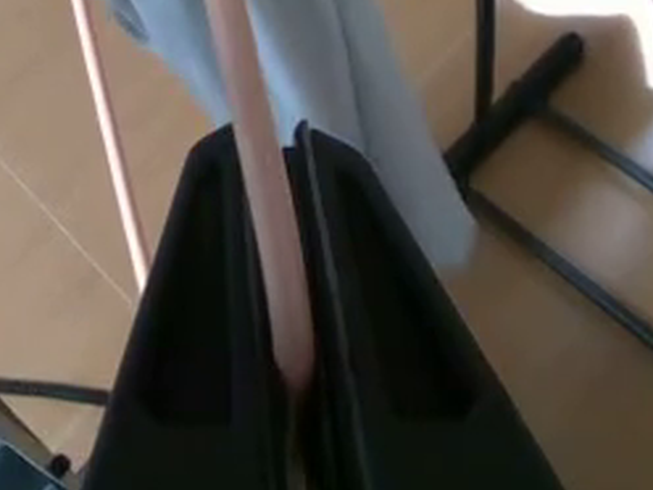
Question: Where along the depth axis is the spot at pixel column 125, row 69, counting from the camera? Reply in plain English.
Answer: The camera depth at the spot at pixel column 125, row 69 is 1.271 m.

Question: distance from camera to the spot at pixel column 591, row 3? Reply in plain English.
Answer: The spot at pixel column 591, row 3 is at a depth of 1.171 m.

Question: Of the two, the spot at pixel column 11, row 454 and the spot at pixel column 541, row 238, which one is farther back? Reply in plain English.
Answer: Of the spot at pixel column 11, row 454 and the spot at pixel column 541, row 238, the one sitting further away is the spot at pixel column 541, row 238.

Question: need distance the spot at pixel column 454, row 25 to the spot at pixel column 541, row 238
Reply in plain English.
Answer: The straight-line distance between the spot at pixel column 454, row 25 and the spot at pixel column 541, row 238 is 0.326 m.

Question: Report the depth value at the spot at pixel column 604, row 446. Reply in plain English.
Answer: Along the camera's viewing axis, the spot at pixel column 604, row 446 is 1.026 m out.

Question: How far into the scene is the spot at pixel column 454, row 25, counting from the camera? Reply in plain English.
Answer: The spot at pixel column 454, row 25 sits 1.204 m from the camera.

